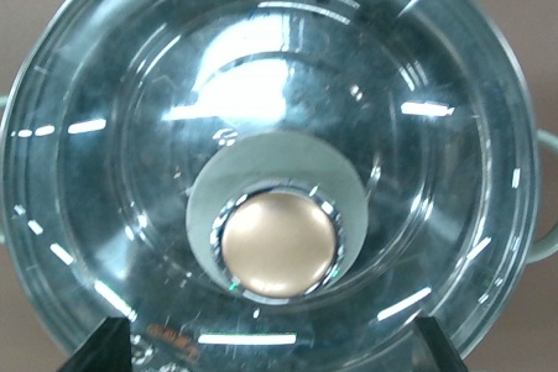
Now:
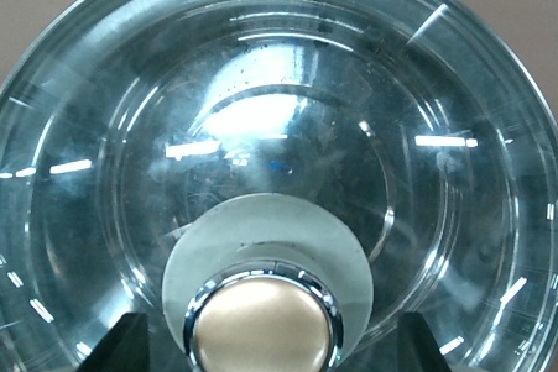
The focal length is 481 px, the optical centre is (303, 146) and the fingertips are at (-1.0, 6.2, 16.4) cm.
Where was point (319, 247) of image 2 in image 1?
[324, 177]
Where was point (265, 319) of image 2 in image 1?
[281, 228]
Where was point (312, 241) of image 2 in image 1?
[318, 171]
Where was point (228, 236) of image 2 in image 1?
[245, 166]
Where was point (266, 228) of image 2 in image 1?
[278, 159]
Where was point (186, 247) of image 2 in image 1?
[208, 175]
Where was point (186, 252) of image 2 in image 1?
[208, 179]
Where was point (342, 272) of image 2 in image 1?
[343, 198]
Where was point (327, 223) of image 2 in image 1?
[330, 157]
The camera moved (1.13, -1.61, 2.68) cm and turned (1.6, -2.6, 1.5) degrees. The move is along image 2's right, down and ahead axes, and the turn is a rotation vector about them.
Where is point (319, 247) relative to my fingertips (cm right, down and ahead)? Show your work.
Same point in image 1: (324, 177)
Lens distortion: small
With the camera's turn undone = (324, 177) rotated by (-1.6, 2.6, -1.5) degrees = (347, 190)
Shift in y = 190 - 247 = -57 px
Pixels from centre = 190 - 146 = 44 px
Depth = (focal length * move down - pixels from centre * move ahead) / shift = (481 * (-1.61) - 44 * 2.68) / (-57) = (-774.41 - 117.92) / (-57) = -892.33 / (-57) = 15.7 cm
Right of the camera = (x - centre x) * depth / focal length = (319 - 303) * 15.7 / 481 = 0.5 cm
Down from the camera = (y - centre y) * depth / focal length = (247 - 146) * 15.7 / 481 = 3.3 cm
Offset = (right, down, depth) - fingertips = (0.5, 3.3, 15.7) - (-1.0, 6.2, 16.4) = (1.5, -2.9, -0.7) cm
Between the fingers? no
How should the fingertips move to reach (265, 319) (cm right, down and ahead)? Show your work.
Same point in image 1: (281, 228)
Lens distortion: small
With the camera's turn undone = (281, 228) rotated by (-1.6, 2.6, -1.5) degrees = (305, 242)
Shift in y = 242 - 319 = -77 px
Pixels from centre = 242 - 146 = 96 px
Depth = (focal length * move down - pixels from centre * move ahead) / shift = (481 * (-1.61) - 96 * 2.68) / (-77) = (-774.41 - 257.28) / (-77) = -1031.69 / (-77) = 13.4 cm
Right of the camera = (x - centre x) * depth / focal length = (265 - 303) * 13.4 / 481 = -1.1 cm
Down from the camera = (y - centre y) * depth / focal length = (319 - 146) * 13.4 / 481 = 4.8 cm
Offset = (right, down, depth) - fingertips = (-1.1, 4.8, 13.4) - (-1.0, 6.2, 16.4) = (-0.1, -1.4, -3.0) cm
Between the fingers? maybe
